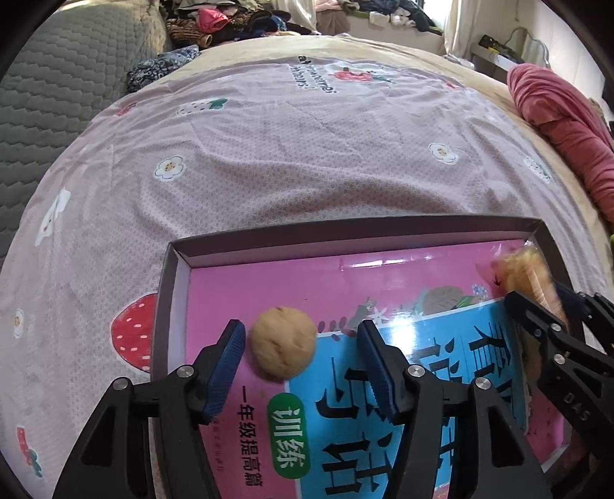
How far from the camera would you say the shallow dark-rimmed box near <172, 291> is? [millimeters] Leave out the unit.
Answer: 117
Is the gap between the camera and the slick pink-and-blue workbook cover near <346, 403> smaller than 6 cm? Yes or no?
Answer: No.
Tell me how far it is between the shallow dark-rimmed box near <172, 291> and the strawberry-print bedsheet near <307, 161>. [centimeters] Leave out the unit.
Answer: 14.0
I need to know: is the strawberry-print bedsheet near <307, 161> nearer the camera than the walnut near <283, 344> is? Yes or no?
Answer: No.
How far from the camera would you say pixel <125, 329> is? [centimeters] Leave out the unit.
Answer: 12.3
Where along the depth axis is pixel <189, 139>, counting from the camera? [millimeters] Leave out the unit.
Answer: 205
